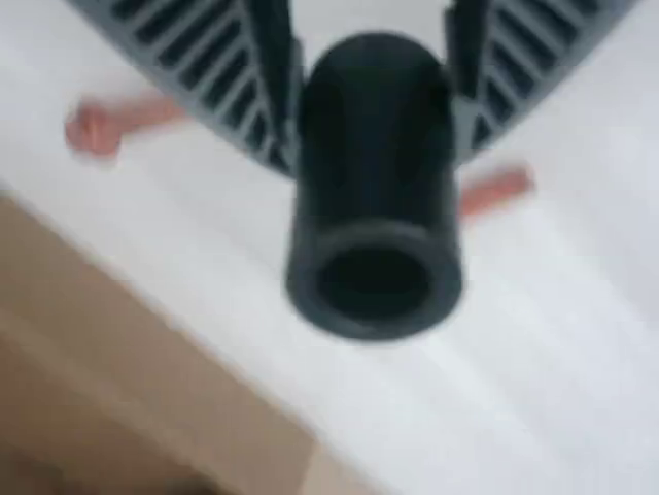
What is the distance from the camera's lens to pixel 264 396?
25.8cm

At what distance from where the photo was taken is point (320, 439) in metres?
0.24

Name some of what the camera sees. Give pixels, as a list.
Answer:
- black sleeve [372,236]
